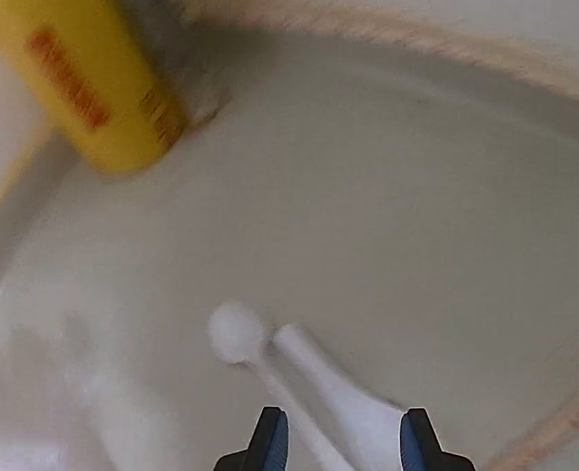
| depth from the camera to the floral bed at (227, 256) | not visible |
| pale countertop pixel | (470, 237) |
